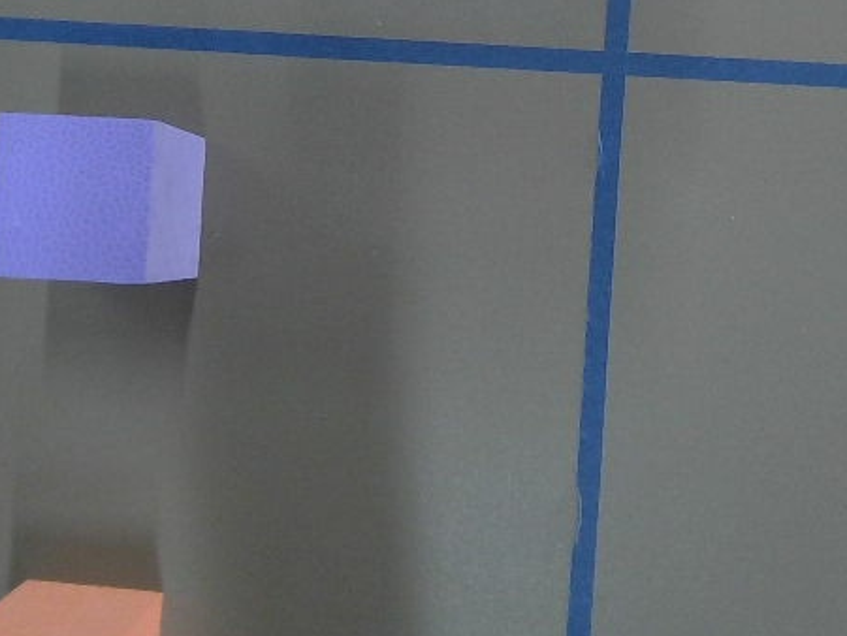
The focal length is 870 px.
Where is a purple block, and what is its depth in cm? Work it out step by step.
Location: (96, 196)
Opposite edges: (91, 281), (100, 118)
Size in pixels = sqrt((100 - 91)^2 + (281 - 118)^2) = 163 px
Actual size: about 6.0 cm
Distance = focal length * actual size / size in pixels = 870 * 6.0 / 163 = 32.0 cm
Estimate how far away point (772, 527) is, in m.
0.366
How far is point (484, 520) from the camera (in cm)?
37.0
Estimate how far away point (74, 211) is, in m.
0.318
